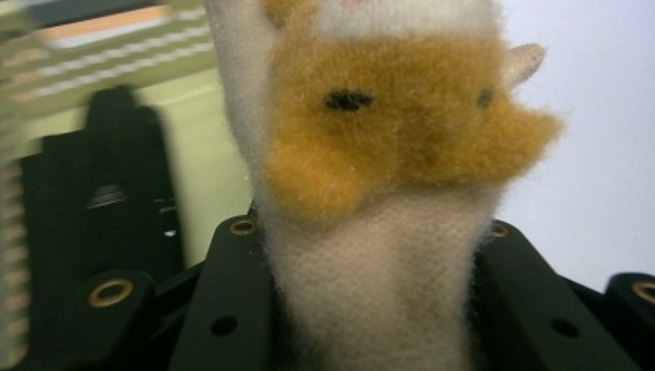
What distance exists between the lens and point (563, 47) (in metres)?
0.308

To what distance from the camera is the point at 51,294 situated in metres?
0.189

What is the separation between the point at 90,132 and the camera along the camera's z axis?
0.229m

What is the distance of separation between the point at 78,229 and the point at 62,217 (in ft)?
0.050

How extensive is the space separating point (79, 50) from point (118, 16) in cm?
7.8

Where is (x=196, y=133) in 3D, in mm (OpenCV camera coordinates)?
(-101, -40, 258)

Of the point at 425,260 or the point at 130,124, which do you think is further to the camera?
the point at 130,124

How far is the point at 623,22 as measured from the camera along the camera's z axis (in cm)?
32.4

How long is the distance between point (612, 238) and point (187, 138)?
1.074 ft

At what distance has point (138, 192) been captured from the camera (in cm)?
21.2

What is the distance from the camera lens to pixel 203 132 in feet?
0.848

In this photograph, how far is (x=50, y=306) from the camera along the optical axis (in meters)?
0.187

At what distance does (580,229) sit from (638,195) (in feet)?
0.196

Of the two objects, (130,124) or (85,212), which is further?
(130,124)

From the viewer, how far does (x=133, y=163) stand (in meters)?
0.219

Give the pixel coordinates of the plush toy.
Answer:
(386, 176)

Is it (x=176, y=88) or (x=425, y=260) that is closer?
(x=425, y=260)

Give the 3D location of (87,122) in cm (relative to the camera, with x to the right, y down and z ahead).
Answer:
(-17.3, -4.5, 23.9)
